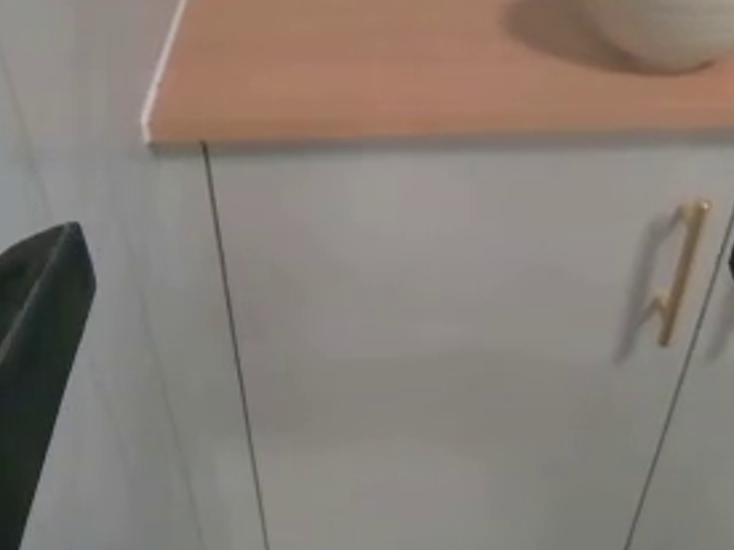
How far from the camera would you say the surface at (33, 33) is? around 34.7 centimetres
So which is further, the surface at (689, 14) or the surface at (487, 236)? the surface at (487, 236)
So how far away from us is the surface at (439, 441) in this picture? around 81.1 centimetres
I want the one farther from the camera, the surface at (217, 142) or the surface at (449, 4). the surface at (449, 4)
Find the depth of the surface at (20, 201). around 33.3 centimetres
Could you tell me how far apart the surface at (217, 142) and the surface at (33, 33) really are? around 22.2 centimetres
